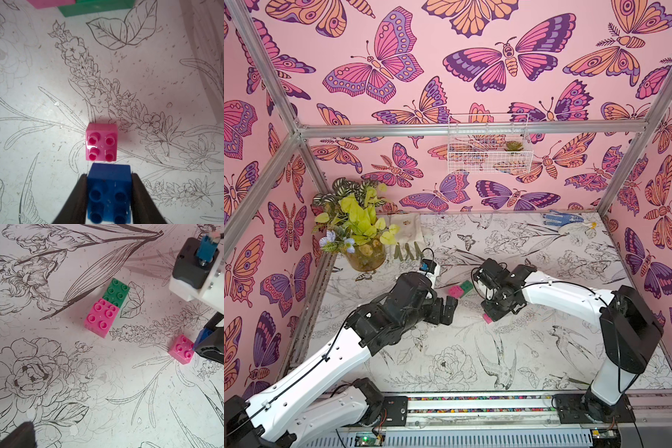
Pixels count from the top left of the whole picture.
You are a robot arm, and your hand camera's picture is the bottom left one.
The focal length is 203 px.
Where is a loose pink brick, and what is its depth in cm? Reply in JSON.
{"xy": [182, 349], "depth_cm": 30.7}
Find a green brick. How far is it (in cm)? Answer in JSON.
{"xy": [118, 293], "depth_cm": 31.2}
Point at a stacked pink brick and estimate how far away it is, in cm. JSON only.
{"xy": [101, 315], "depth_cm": 25.4}
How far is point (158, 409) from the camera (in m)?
0.292
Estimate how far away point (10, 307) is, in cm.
28.7
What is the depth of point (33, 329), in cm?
28.6
